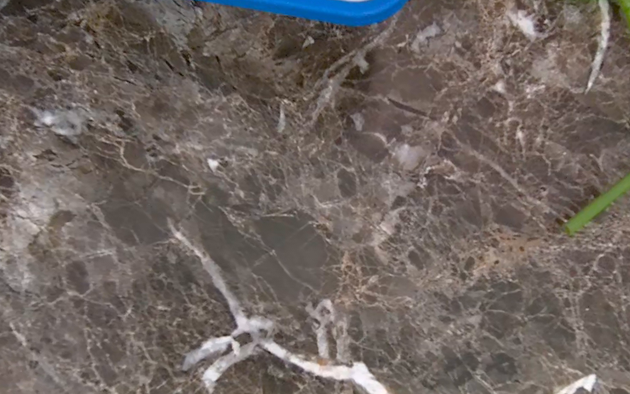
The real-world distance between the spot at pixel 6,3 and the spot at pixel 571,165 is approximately 9 inches.
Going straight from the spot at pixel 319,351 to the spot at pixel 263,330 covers 1 inch.
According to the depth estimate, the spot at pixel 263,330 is 7 inches from the camera.
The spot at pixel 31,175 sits 7 inches from the camera.
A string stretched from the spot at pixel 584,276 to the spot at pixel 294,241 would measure 5 inches.
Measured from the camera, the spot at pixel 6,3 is 8 inches away.
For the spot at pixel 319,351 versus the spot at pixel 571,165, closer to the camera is the spot at pixel 319,351.
